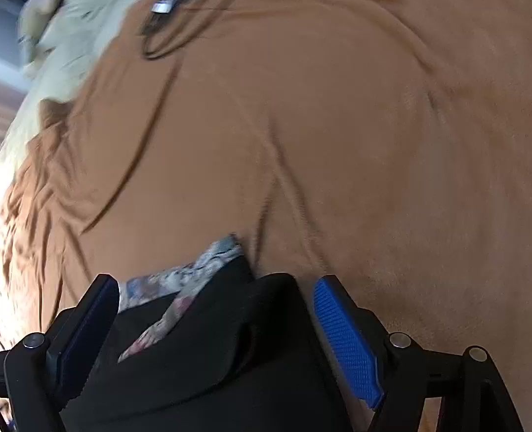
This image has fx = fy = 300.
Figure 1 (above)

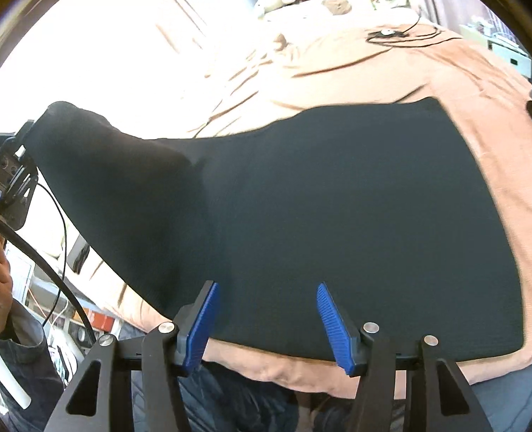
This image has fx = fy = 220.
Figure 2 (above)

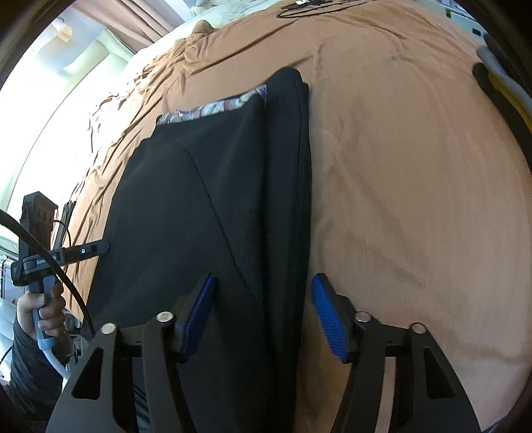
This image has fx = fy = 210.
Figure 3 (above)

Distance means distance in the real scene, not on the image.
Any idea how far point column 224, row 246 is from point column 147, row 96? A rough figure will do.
~616 millimeters

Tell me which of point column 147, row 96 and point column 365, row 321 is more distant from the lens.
point column 147, row 96

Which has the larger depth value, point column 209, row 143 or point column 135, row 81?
point column 135, row 81

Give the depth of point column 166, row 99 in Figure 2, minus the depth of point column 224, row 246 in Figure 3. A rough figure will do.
641 millimeters

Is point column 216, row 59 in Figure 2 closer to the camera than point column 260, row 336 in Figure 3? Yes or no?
no

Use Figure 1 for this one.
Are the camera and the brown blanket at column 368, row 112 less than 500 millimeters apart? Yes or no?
yes

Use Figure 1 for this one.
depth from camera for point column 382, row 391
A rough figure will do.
~63 millimeters

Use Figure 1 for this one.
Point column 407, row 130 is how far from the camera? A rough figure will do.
~199 millimeters

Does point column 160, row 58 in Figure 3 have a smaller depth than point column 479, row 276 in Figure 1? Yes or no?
no

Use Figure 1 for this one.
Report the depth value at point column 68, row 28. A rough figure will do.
~944 millimeters

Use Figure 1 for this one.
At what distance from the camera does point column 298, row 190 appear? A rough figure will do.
~246 millimeters

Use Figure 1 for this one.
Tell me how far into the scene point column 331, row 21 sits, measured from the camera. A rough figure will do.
~252 millimeters

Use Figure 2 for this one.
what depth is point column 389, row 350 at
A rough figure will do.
~58 millimeters

